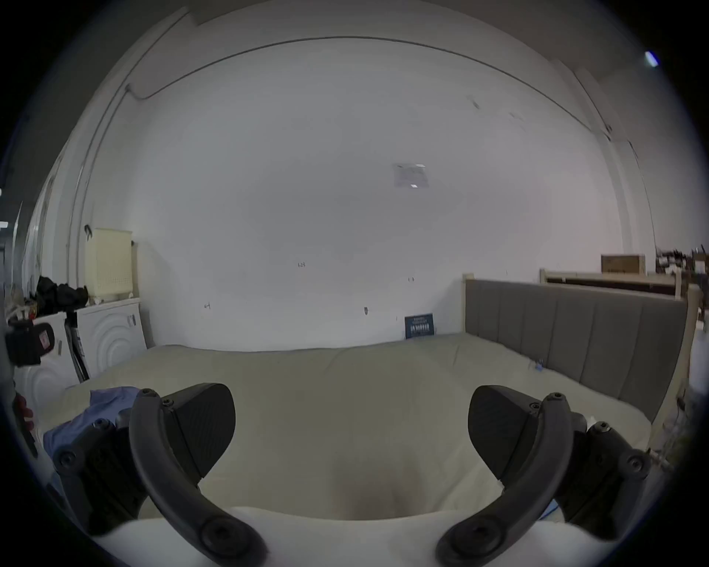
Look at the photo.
the depth at pixel (x=248, y=389)? Report lengths in centimetres. Return JSON.
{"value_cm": 63.9}
Taking 74 cm as the threshold, is pixel (x=269, y=272) beyond it from the camera? Return JSON.
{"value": true}
pixel (x=533, y=321) further from lens than pixel (x=355, y=123)
Return JSON.
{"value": false}
